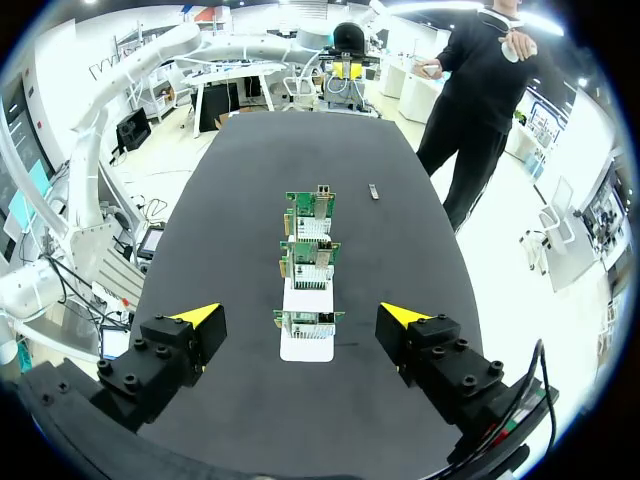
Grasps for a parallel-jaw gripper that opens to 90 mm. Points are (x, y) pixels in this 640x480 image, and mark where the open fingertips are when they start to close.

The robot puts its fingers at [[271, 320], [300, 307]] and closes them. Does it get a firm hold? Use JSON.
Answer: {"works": false, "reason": "slips"}

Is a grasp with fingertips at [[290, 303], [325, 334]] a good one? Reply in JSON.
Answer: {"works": false, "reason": "slips"}

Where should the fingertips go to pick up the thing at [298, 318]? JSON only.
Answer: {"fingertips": [[302, 342], [311, 297]]}

